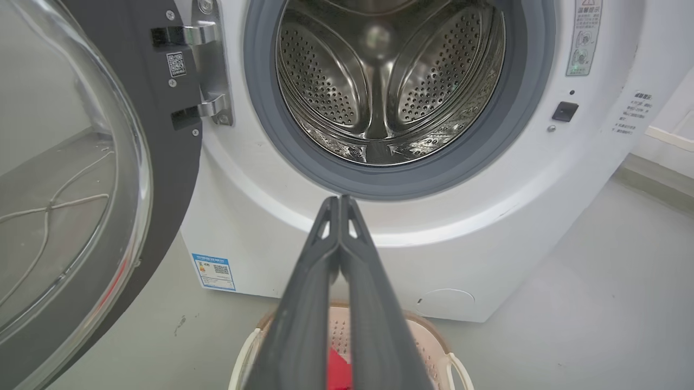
camera proximity the spot at (574, 181) vs the spot at (603, 21) ... the spot at (603, 21)
drum (x, y) ... (379, 82)
closest to lens, the spot at (62, 92) or the spot at (211, 344) ... the spot at (62, 92)
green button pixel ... not found
